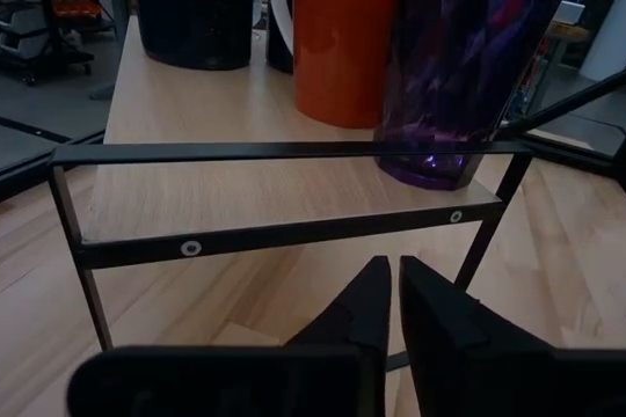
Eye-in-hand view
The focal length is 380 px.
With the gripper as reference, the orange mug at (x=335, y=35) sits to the left.
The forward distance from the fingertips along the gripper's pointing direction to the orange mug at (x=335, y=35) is 6.0 in.
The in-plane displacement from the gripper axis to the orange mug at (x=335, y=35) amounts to 1.1 in left and 3.1 in up.
